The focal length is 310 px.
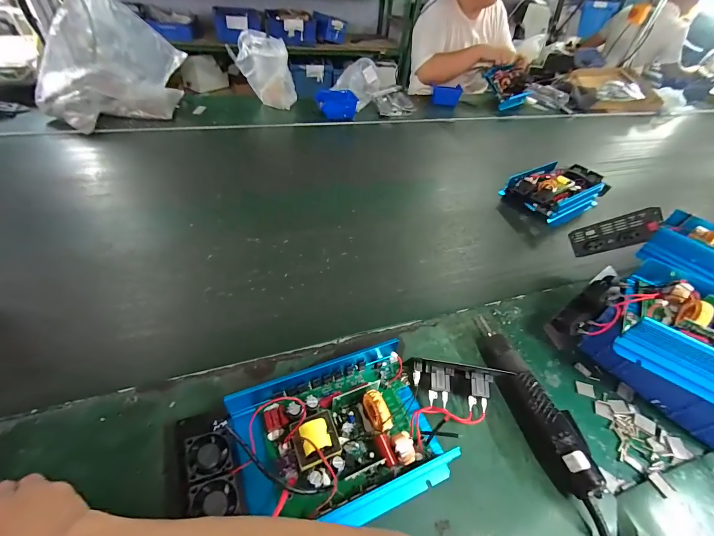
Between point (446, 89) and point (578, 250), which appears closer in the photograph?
point (578, 250)

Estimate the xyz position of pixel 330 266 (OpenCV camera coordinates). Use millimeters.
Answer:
(-49, -2, 588)

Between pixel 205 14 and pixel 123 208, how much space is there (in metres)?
1.714

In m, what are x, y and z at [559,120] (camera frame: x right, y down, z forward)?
(0.815, -0.593, 1.264)

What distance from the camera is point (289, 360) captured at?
431 millimetres

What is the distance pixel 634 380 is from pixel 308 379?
0.465 meters

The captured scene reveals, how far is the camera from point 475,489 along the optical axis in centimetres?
35.5

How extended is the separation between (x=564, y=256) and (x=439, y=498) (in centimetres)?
58.2

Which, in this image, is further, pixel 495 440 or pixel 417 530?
pixel 495 440

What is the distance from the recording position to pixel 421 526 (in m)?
0.326

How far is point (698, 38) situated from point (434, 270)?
97.60 inches

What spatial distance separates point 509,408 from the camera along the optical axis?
0.418m

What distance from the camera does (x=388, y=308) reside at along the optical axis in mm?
599

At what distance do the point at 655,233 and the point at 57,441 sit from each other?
89.4 centimetres

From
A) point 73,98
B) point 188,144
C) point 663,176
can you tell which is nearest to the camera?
point 73,98

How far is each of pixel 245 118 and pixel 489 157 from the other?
3.196 feet

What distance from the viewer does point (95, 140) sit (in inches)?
33.54

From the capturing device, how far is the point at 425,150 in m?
1.250

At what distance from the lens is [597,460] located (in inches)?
15.39

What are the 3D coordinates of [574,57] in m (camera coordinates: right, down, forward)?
(1.018, -0.984, 1.469)

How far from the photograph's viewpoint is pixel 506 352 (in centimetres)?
45.3

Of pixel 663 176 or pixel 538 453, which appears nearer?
pixel 538 453

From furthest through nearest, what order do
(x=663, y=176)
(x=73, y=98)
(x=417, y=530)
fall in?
(x=663, y=176)
(x=73, y=98)
(x=417, y=530)
